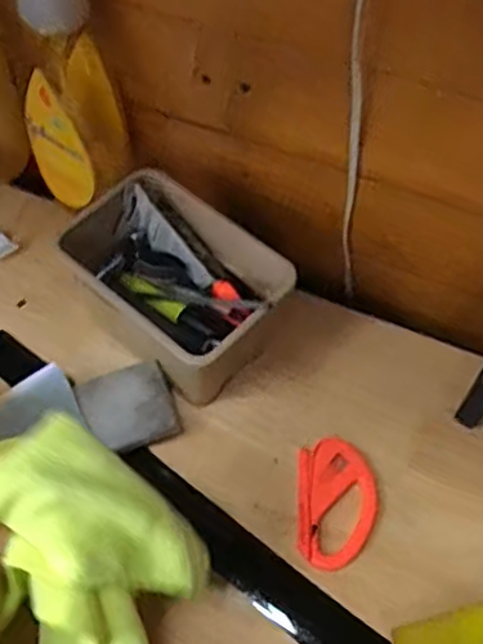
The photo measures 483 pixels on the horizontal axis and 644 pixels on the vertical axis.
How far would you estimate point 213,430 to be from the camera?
544mm

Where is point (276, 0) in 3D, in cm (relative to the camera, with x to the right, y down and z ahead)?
(2.2, -20.9, 48.9)

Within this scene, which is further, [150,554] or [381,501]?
[381,501]

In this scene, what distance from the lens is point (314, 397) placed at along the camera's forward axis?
22.98 inches

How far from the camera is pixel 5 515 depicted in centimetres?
35.3

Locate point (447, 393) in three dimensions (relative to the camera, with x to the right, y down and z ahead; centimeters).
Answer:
(16.7, 5.9, 59.3)

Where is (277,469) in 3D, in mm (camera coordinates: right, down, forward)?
(27, 111, 536)

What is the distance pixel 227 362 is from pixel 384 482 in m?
0.154

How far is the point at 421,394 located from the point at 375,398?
1.51 inches

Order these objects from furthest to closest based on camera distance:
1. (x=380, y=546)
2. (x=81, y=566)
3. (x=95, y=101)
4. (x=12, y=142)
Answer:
(x=12, y=142), (x=95, y=101), (x=380, y=546), (x=81, y=566)

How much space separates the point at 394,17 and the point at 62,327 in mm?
334

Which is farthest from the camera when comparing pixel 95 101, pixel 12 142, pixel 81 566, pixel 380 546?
pixel 12 142

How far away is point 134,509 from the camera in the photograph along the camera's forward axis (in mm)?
370

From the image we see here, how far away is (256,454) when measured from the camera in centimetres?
54.1

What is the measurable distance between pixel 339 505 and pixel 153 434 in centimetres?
14.5

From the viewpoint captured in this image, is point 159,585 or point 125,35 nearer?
point 159,585

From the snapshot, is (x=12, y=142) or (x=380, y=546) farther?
(x=12, y=142)

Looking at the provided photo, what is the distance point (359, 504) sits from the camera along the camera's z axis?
521mm

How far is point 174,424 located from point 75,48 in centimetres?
28.9

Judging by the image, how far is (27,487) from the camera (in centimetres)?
35.1

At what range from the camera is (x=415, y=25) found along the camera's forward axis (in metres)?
0.485

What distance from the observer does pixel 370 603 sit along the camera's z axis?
1.603ft

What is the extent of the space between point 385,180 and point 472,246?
0.300 ft
